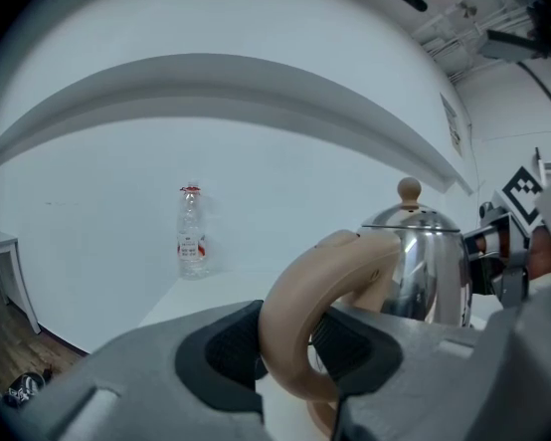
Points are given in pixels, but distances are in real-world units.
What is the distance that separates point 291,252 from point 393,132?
30.09 inches

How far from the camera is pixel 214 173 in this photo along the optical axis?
48.8cm

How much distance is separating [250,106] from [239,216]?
1.357 ft

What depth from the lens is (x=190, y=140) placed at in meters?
0.461

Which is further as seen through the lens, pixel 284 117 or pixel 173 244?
pixel 284 117

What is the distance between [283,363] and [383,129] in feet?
2.944

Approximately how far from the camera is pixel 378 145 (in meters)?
0.618

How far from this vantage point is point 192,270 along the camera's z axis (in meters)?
0.435

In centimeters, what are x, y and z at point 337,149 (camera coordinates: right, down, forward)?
(25.6, -30.2, 57.3)

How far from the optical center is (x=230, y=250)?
0.517m

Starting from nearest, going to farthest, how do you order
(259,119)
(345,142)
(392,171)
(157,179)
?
(157,179) < (259,119) < (345,142) < (392,171)

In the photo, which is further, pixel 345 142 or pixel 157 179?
pixel 345 142

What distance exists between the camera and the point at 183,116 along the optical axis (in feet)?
1.462

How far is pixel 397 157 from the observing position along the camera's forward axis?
0.651 metres

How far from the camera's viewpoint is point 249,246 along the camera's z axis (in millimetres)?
529

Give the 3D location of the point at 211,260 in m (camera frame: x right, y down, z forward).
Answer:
(-0.230, 0.139, 0.505)

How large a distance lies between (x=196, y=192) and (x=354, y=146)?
66.9cm

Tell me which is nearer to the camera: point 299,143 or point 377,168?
point 299,143

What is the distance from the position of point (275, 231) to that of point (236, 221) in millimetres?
146

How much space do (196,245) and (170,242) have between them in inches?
5.23

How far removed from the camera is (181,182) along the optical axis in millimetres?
466

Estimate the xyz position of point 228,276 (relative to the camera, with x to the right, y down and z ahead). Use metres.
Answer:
(-0.169, 0.194, 0.499)

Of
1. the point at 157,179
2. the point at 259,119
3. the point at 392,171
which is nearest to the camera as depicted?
the point at 157,179
